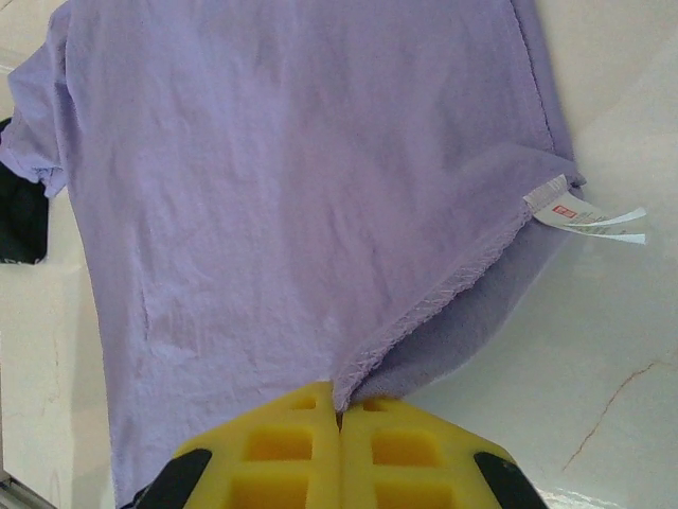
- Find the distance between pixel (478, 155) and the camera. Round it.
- Depth: 0.23 meters.
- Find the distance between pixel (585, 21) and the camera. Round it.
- Depth: 0.20 meters.
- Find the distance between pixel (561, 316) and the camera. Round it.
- Depth: 0.21 meters.
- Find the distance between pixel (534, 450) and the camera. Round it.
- Depth: 0.22 meters.
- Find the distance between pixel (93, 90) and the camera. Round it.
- Depth: 0.44 meters.
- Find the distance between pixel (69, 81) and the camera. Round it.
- Depth: 0.45 meters.
